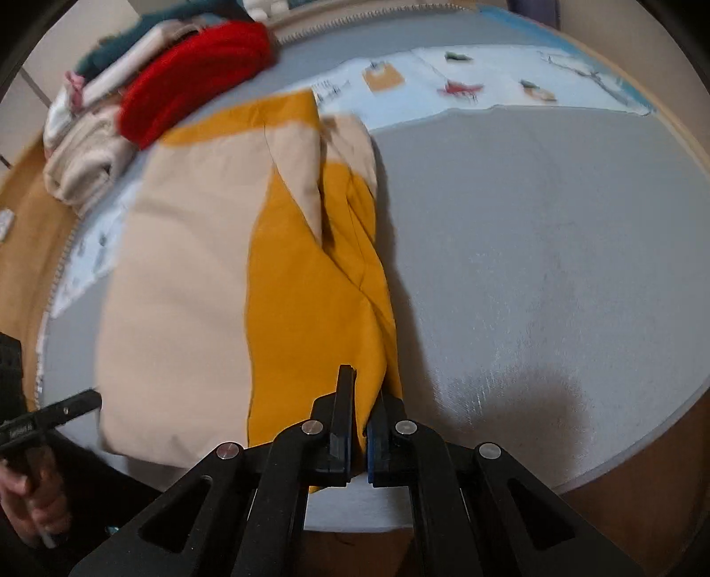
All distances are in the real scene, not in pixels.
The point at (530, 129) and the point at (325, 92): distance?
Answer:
35.5 centimetres
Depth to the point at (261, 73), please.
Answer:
58.8 centimetres
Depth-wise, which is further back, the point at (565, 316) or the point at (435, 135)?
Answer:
The point at (435, 135)
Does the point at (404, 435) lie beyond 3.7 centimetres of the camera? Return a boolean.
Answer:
True
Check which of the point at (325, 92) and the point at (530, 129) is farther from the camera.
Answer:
The point at (325, 92)
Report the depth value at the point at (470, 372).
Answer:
17.4 centimetres
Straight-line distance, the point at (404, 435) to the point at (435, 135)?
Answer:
31.3 centimetres
